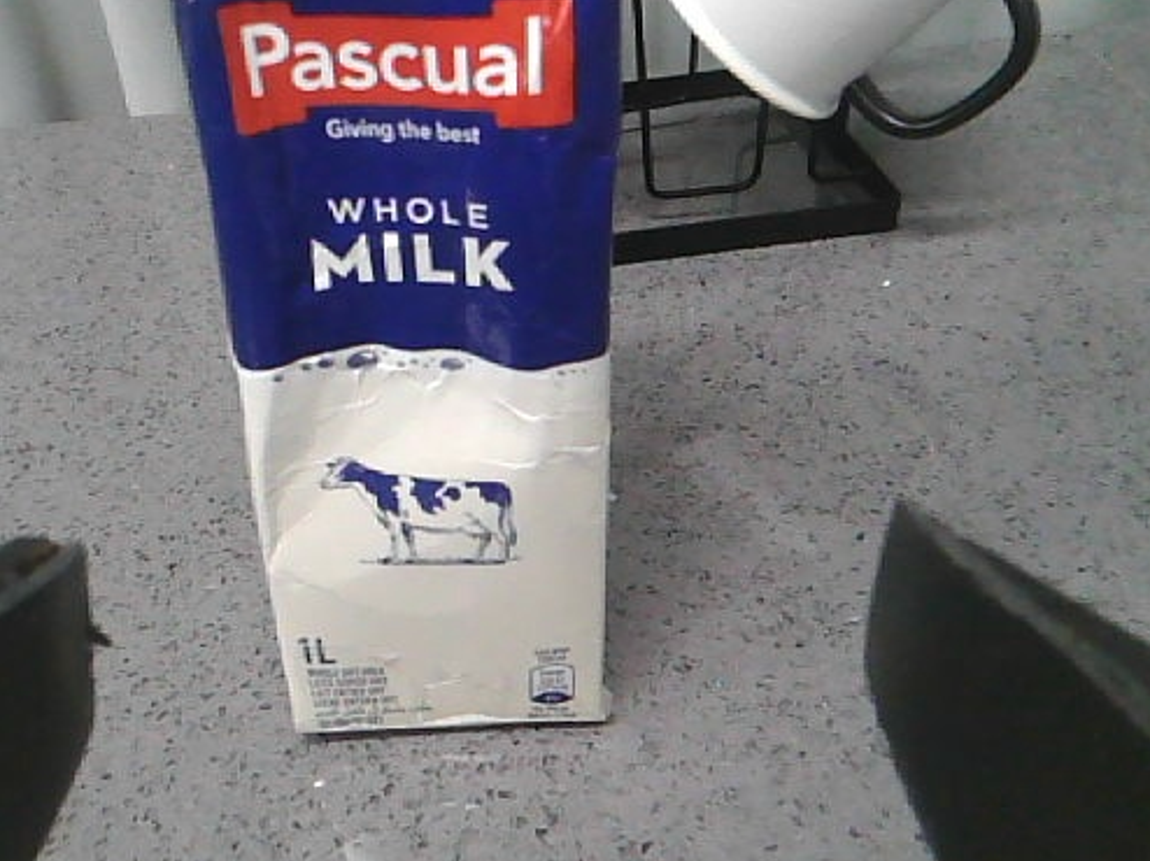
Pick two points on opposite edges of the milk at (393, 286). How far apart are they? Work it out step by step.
Actual span ≈ 6.7 cm
Endpoints: (224, 286), (606, 286)
Apparent span = 606 - 224 = 382 px
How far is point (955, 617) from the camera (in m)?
0.089
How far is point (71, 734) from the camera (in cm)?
9.2
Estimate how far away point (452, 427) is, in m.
0.217
